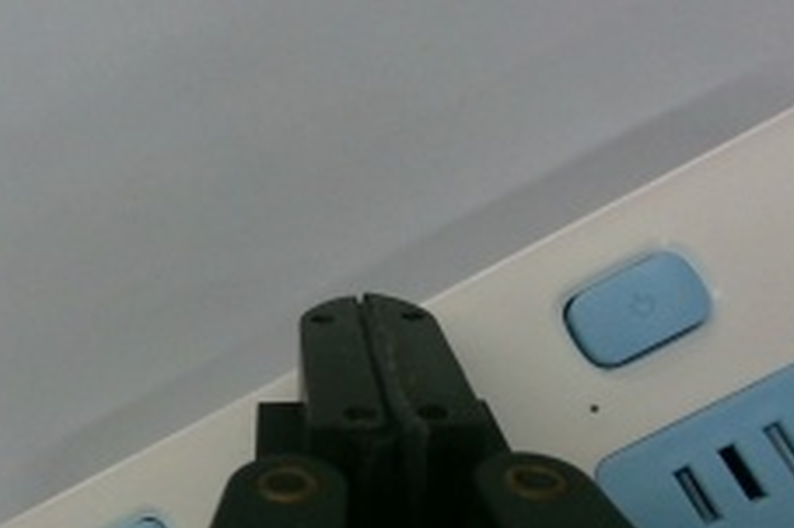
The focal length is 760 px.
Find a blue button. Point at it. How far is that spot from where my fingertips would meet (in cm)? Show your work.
Where the fingertips would meet: pixel (365, 358), depth ≈ 11.4 cm
Blue button: pixel (648, 302), depth ≈ 10.4 cm
Forward = object depth − fingertip depth = 10.4 − 11.4 = -1.0 cm
Right of the fingertips ≈ 3.8 cm
Down from the fingertips ≈ -0.8 cm
Total distance = √(forward² + right² + down²) = √((-1.0)² + 3.8² + (-0.8)²) = 4.0 cm
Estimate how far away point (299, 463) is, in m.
0.07
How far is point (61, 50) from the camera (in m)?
0.18
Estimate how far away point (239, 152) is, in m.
0.16
